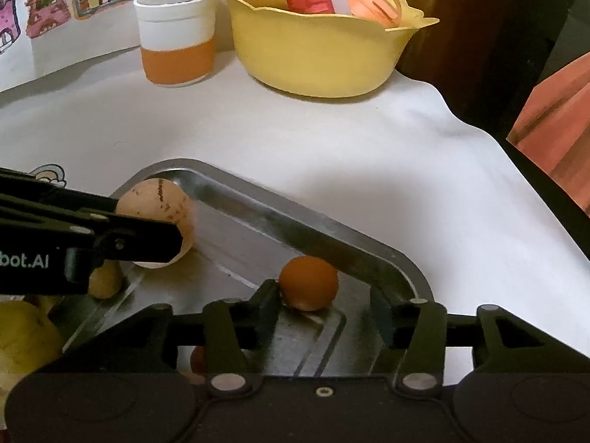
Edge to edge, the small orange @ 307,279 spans 2.9 cm.
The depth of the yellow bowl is 25.1 cm.
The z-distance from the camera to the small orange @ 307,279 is 15.5 cm.
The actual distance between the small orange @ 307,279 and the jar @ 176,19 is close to 25.1 cm.
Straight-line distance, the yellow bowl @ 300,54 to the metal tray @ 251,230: 15.3 cm.
